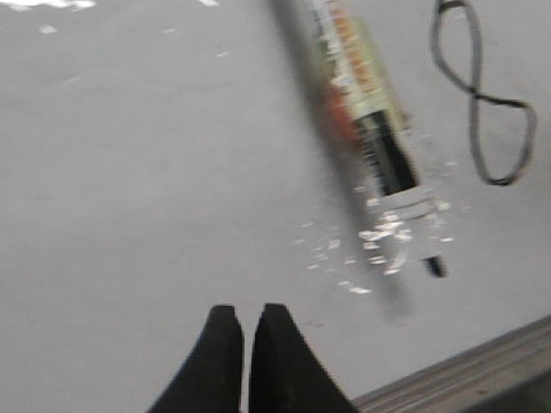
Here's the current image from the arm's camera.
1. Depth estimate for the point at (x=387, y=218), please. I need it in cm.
22.5cm
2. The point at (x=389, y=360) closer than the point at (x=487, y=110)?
Yes
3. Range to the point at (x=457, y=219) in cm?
24.2cm
